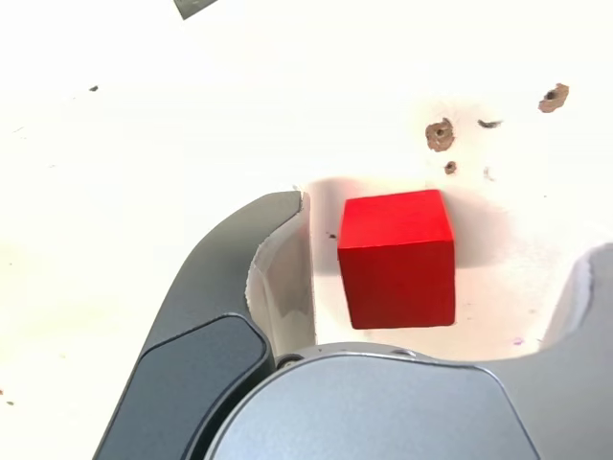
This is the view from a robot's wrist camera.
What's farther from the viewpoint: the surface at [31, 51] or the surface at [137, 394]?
The surface at [31, 51] sits farther back.
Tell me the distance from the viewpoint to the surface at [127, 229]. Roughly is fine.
Somewhere near 19 cm.
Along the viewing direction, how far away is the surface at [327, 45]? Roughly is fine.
Depth: 13 cm.
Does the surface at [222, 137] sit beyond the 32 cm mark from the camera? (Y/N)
N
